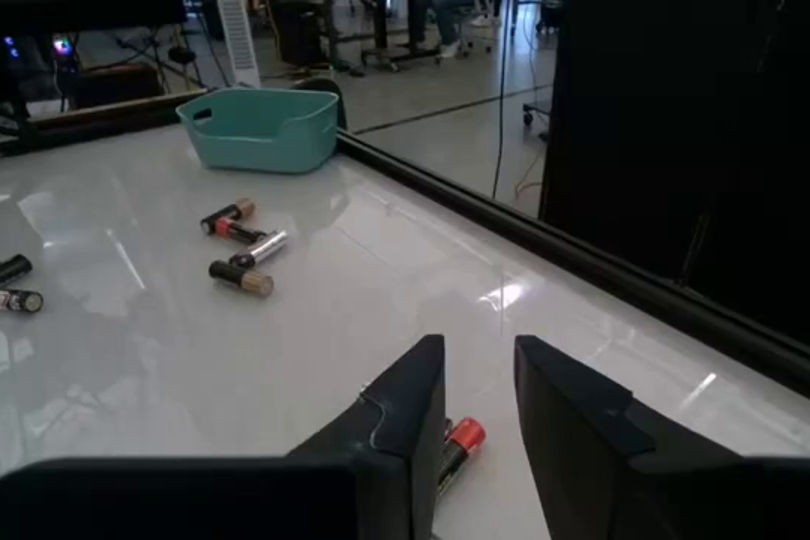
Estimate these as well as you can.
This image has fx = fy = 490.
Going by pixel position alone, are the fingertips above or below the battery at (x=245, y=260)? below
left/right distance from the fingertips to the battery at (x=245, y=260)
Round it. 15cm left
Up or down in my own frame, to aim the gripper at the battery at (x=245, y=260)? down
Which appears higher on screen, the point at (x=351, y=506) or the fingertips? the fingertips
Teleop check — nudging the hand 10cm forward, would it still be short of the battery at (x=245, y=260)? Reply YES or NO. YES
